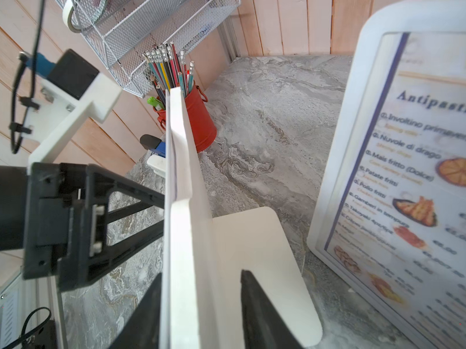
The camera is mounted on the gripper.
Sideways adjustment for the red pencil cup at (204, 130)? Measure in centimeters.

Roughly 1.1 cm to the left for the red pencil cup at (204, 130).

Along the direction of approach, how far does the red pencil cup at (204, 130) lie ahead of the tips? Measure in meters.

0.337 m more.

